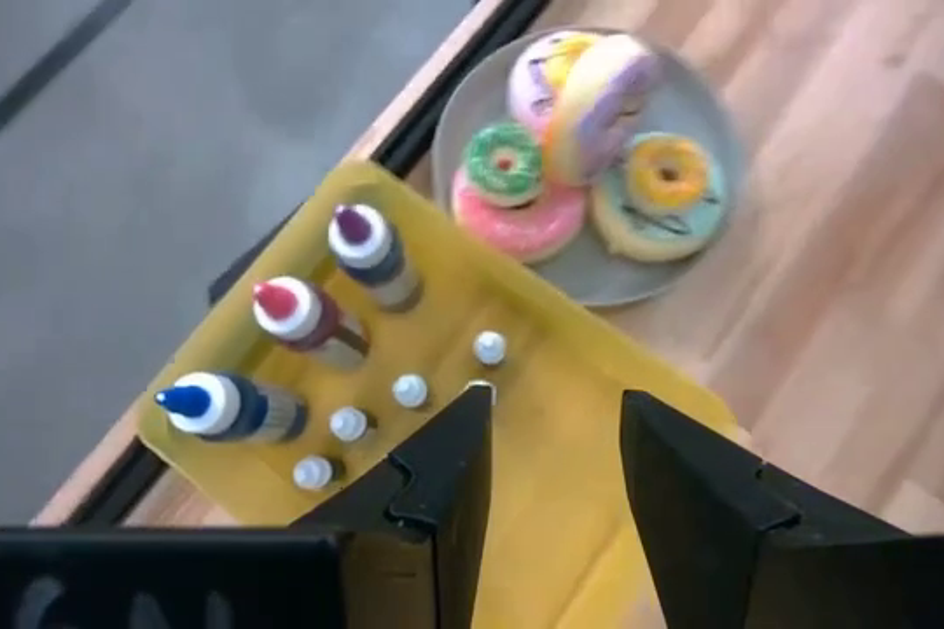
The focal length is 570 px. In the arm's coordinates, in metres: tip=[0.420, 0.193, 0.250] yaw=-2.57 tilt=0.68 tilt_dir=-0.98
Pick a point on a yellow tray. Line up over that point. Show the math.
Yellow tray: pixel (528, 435)
Where the gripper would land: (542, 482)
Gap right in the picture ≈ -0.007 m
Gap up in the picture ≈ 0.027 m
Picture right, in the arm's axes = (cos(yaw), sin(yaw)) = (cos(-2.57), sin(-2.57)) = (-0.841, -0.541)
Picture up, in the arm's axes = (-sin(yaw), cos(yaw)) = (0.541, -0.841)
Move = gap right * picture right + gap up * picture up = -0.007 * (-0.841, -0.541) + 0.027 * (0.541, -0.841) = (0.020, -0.019) m
New position = tip + move = (0.420, 0.193) + (0.020, -0.019) = (0.440, 0.174) m
Length of the move = sqrt(0.020^2 + (-0.019)^2) = 0.028 m
Already lined up (within 0.02 m)? 0.028 >= 0.02, so no
